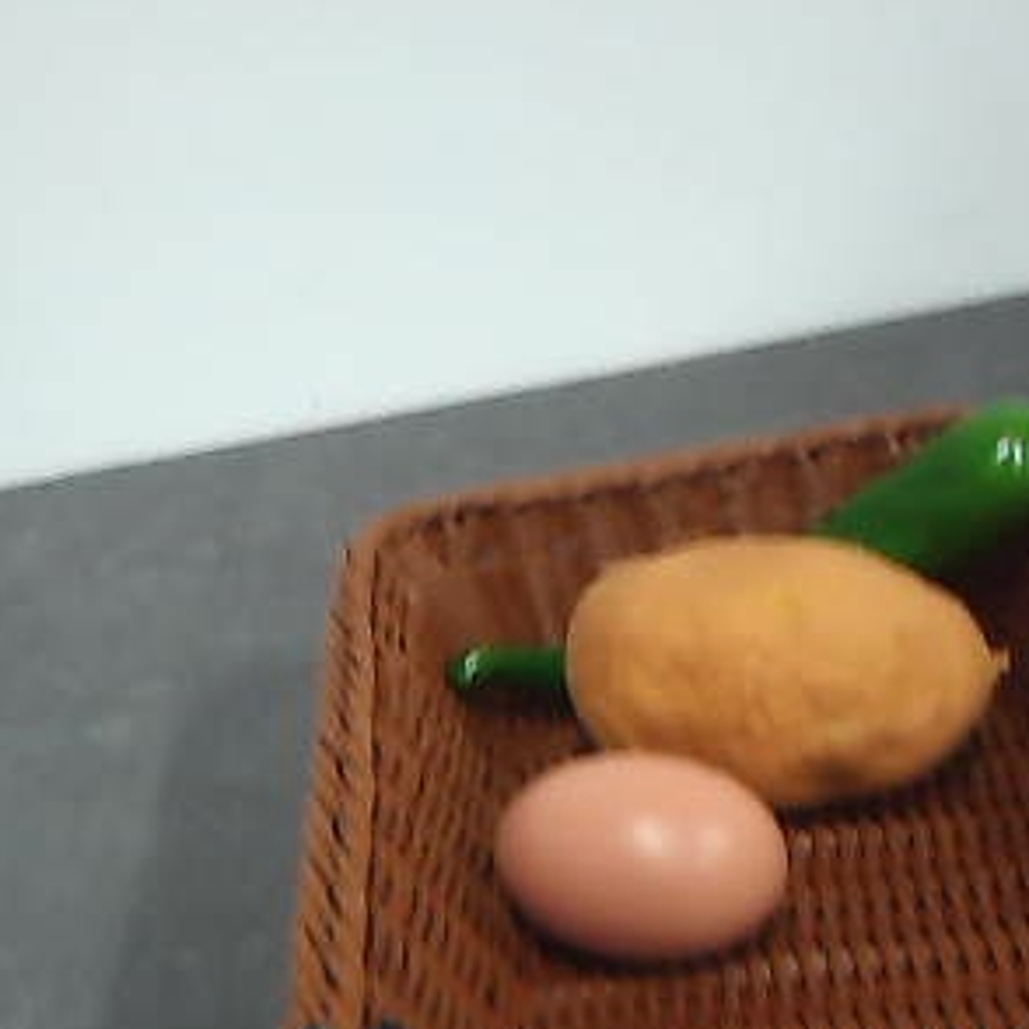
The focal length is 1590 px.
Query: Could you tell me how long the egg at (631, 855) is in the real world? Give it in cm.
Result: ~5.8 cm
